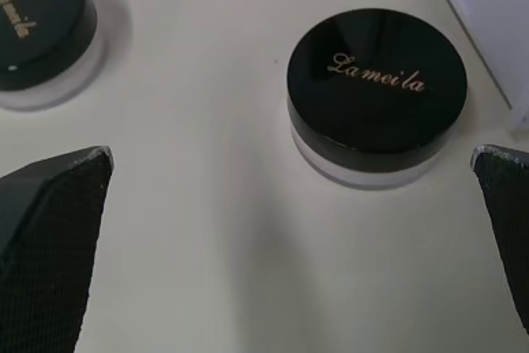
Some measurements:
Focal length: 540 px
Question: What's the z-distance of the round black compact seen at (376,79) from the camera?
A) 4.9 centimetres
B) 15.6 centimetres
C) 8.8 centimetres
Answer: B

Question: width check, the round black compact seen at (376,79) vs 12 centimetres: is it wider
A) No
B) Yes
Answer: A

